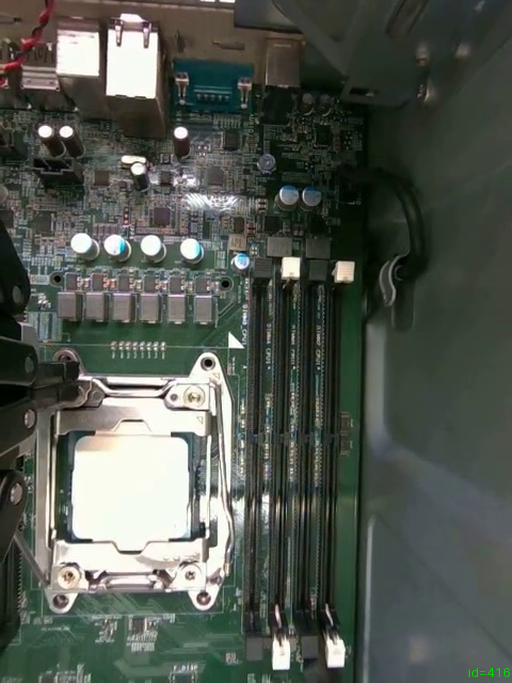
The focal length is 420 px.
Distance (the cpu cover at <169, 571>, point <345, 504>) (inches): 3
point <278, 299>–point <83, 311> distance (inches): 3
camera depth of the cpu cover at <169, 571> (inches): 6
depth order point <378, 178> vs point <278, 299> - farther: point <278, 299>
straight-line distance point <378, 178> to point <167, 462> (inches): 5
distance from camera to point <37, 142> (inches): 6
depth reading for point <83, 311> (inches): 6
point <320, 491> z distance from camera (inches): 7
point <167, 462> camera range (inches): 6
